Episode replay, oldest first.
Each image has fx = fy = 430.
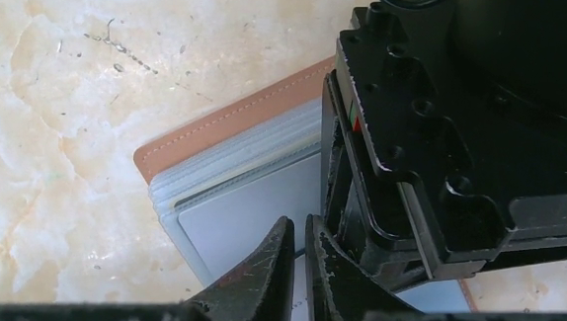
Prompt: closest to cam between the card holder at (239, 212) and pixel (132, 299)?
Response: The card holder at (239, 212).

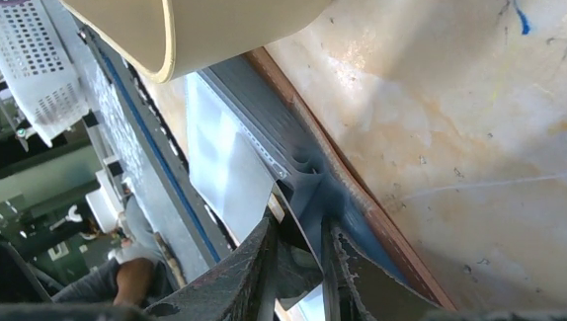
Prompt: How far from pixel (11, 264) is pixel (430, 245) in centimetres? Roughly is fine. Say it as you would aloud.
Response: Twenty centimetres.

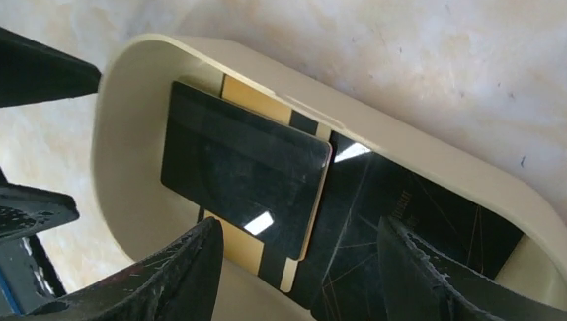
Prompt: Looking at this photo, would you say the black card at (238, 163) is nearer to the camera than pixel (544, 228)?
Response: No.

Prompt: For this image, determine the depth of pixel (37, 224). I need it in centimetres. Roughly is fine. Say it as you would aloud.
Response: Sixteen centimetres.

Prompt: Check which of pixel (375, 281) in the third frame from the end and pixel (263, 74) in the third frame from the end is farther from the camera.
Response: Pixel (263, 74) in the third frame from the end.

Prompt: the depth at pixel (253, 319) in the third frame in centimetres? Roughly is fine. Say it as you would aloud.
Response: Eighteen centimetres.

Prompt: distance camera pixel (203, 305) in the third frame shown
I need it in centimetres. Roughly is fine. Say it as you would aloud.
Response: Twelve centimetres.

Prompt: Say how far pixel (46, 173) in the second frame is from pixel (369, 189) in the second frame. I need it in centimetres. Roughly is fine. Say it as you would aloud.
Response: Five hundred forty-three centimetres.

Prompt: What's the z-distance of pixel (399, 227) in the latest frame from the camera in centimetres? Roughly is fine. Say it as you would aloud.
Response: Thirteen centimetres.

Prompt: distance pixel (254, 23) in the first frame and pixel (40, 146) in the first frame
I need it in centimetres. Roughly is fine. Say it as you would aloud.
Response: Ten centimetres.

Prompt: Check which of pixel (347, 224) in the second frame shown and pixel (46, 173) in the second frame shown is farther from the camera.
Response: Pixel (46, 173) in the second frame shown.

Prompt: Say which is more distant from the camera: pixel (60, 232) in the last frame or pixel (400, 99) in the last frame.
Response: Pixel (60, 232) in the last frame.

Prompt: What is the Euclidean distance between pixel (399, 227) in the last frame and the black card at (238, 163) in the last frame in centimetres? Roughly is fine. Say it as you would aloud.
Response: Eight centimetres.

